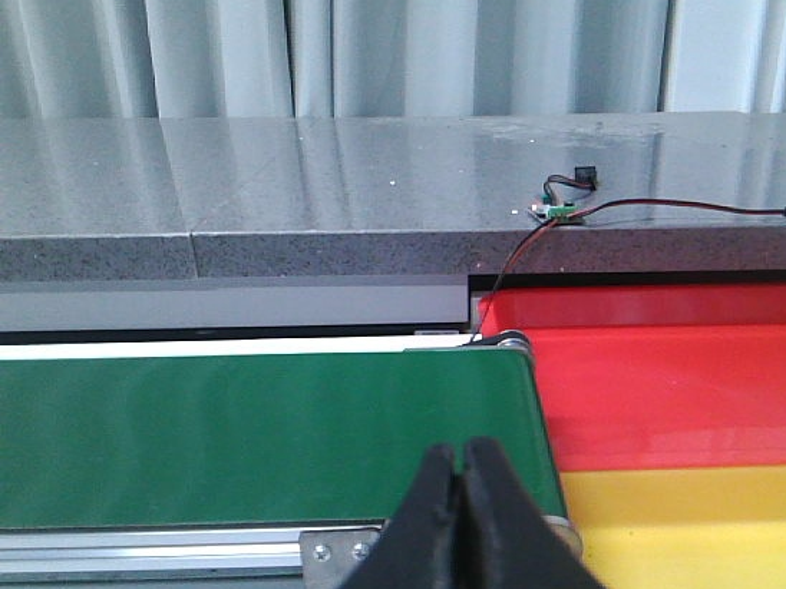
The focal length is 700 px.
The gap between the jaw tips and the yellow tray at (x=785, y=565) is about 308 millimeters.
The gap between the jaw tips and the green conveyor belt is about 250 millimeters.
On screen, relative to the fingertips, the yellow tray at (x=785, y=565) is lower.
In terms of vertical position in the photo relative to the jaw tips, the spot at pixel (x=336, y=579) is further down.
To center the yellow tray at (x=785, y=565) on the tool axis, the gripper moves 162 millimeters to the right and 177 millimeters down.
